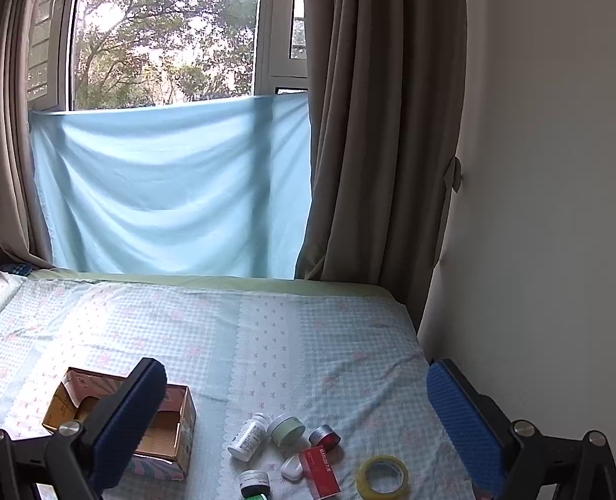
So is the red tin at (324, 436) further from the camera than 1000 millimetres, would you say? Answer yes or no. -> no
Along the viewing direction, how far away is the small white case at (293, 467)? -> 469 millimetres
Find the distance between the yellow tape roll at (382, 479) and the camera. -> 448 millimetres
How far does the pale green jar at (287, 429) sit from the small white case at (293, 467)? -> 79 millimetres
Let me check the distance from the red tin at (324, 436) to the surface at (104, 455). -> 539 millimetres
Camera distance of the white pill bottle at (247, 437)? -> 509 millimetres
